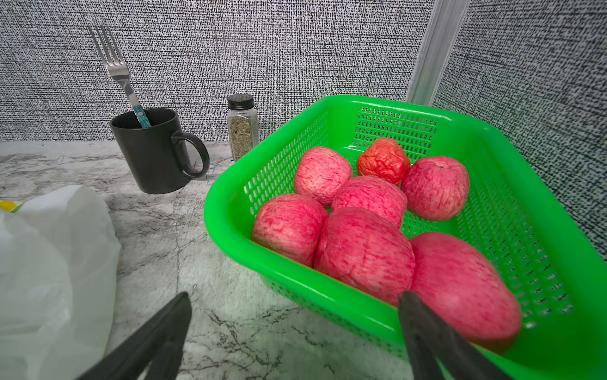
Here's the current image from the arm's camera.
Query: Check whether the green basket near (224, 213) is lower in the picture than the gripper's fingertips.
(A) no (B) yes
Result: (A) no
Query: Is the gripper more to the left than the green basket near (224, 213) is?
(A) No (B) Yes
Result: (A) No
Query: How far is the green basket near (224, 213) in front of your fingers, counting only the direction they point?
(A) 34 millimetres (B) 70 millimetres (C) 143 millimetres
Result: (B) 70 millimetres
